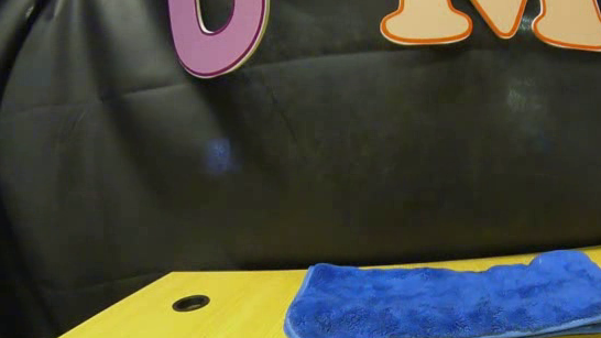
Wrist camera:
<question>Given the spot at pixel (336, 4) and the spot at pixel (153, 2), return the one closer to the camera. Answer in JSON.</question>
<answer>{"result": "spot at pixel (336, 4)"}</answer>
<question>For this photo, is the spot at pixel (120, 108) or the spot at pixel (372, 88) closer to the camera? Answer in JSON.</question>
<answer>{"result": "spot at pixel (372, 88)"}</answer>
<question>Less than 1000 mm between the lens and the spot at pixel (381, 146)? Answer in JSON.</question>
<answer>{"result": true}</answer>
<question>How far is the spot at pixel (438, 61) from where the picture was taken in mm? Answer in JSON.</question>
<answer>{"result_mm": 408}</answer>
